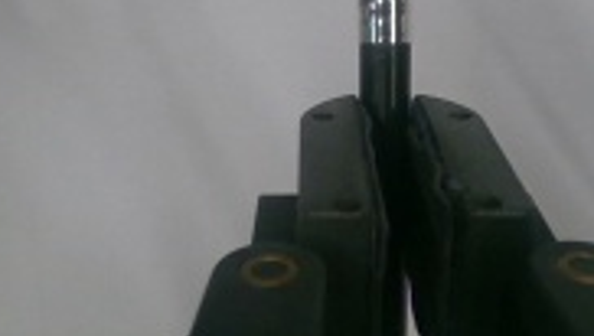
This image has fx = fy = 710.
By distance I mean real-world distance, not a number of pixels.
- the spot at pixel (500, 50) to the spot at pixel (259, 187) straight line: 7cm
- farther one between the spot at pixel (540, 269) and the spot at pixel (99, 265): the spot at pixel (99, 265)
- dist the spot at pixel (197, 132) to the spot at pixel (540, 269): 13cm
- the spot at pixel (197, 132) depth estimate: 19cm
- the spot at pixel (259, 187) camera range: 19cm
